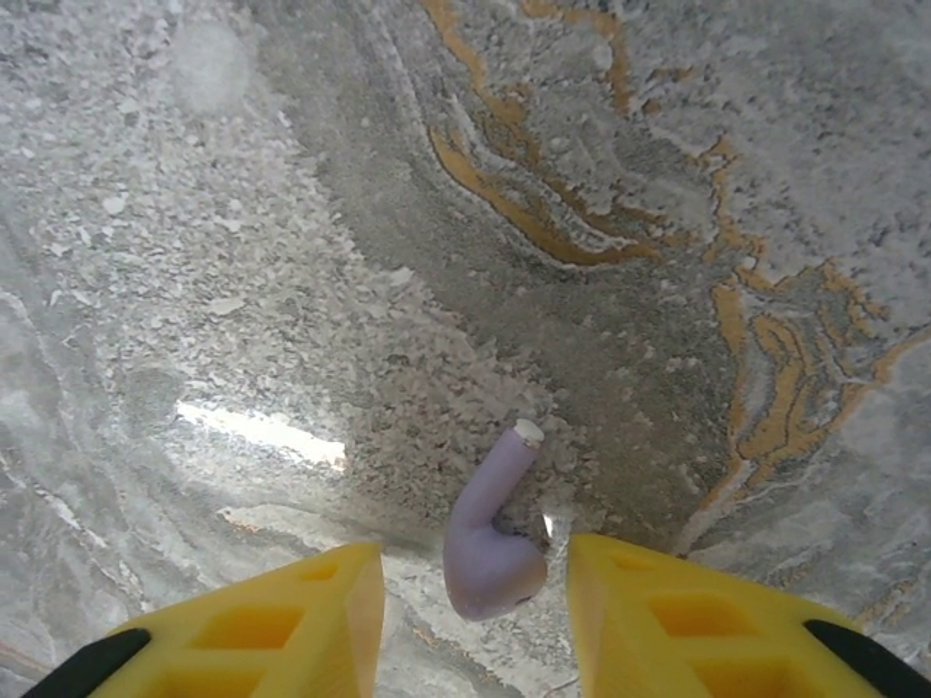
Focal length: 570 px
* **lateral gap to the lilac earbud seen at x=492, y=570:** 0.3 cm right
